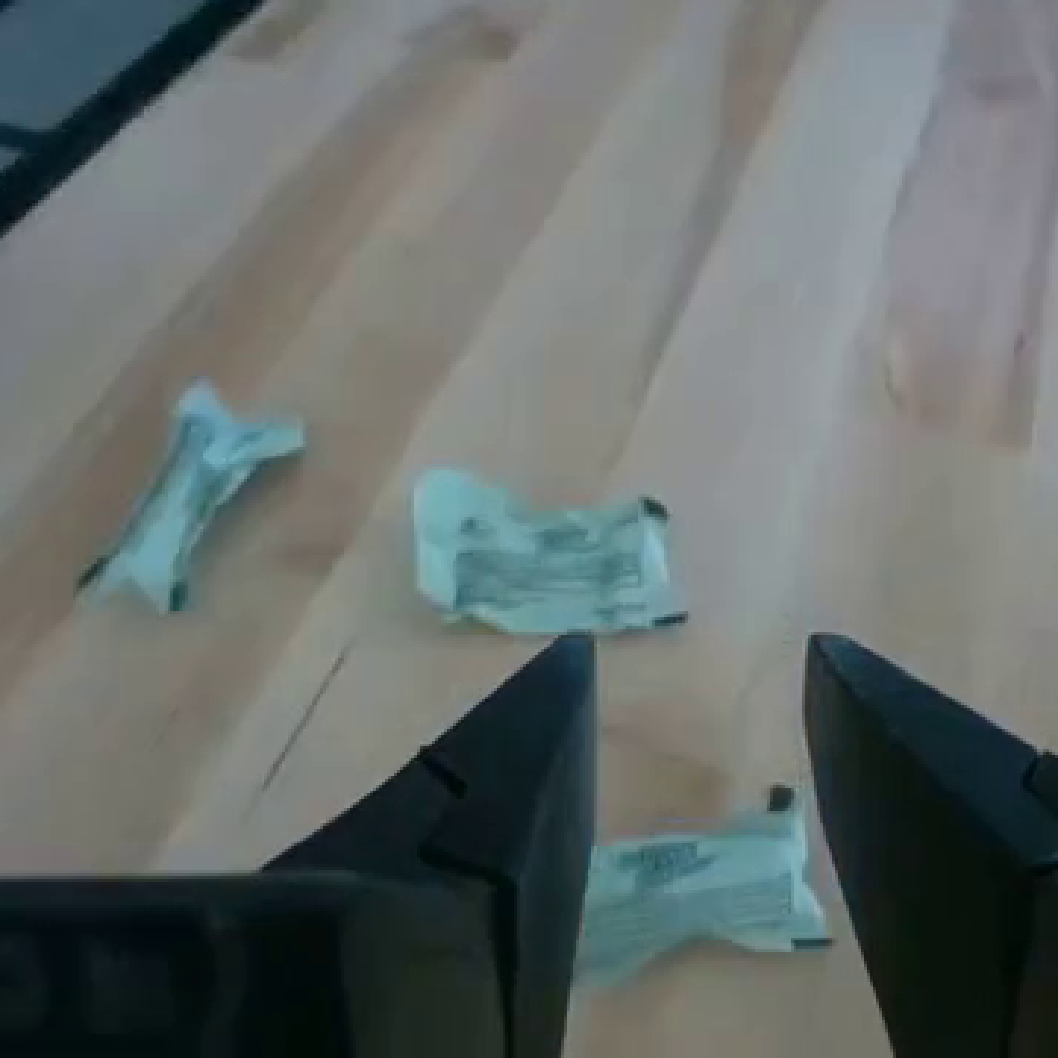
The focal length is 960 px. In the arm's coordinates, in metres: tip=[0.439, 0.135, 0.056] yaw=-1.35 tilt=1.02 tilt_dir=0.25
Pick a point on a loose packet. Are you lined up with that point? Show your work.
Loose packet: at (697, 886)
Where the gripper would land if lowered vertically: (713, 847)
Error right in the image ≈ -0.003 m
Error up in the image ≈ -0.005 m
Image right, in the arm's axes = (cos(yaw), sin(yaw)) = (cos(-1.35), sin(-1.35)) = (0.219, -0.976)
Image up, in the arm's axes = (-sin(yaw), cos(yaw)) = (0.976, 0.219)
Move = error right × image right + error up × image up = -0.003 × (0.219, -0.976) + (-0.005) × (0.976, 0.219) = (-0.006, 0.002) m
Goal = tip + move = (0.439, 0.135) + (-0.006, 0.002) = (0.433, 0.137) m
Length of the move = √((-0.006)² + 0.002²) = 0.006 m
Lined up (within 0.02 m)? 0.006 < 0.02, so yes
